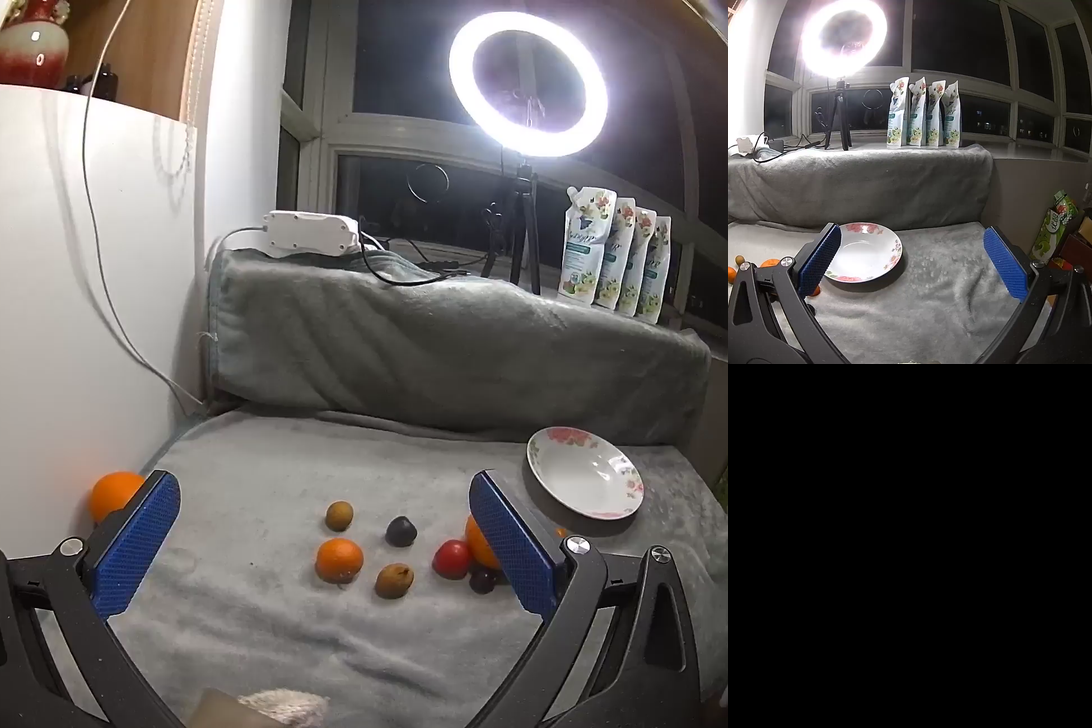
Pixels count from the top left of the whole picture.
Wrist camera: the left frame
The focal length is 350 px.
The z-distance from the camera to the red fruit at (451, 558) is 24.8 centimetres.
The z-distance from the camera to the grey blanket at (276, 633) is 18.4 centimetres.
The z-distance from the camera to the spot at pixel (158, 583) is 19.6 centimetres.
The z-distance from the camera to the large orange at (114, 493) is 21.8 centimetres.
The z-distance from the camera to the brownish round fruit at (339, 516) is 29.0 centimetres.
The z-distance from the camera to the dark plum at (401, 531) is 28.0 centimetres.
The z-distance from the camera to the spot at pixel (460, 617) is 21.0 centimetres.
